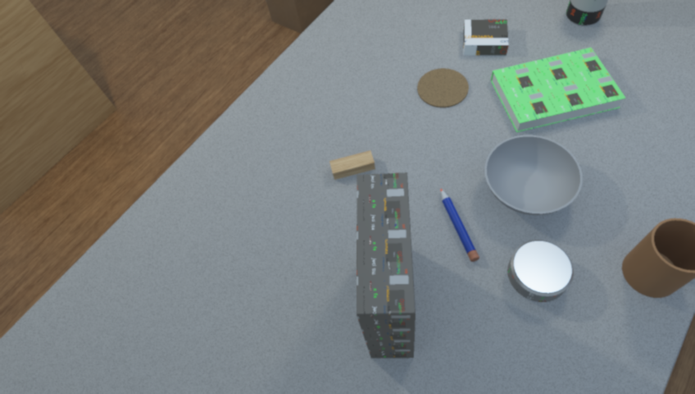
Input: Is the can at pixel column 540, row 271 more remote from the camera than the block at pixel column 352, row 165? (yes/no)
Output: no
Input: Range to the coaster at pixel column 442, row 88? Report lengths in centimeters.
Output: approx. 89.3 centimetres
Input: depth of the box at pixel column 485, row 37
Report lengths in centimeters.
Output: approx. 91.5 centimetres
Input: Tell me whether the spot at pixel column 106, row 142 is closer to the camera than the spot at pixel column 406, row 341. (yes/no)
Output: no
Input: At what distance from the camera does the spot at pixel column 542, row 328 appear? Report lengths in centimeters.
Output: approx. 66.2 centimetres
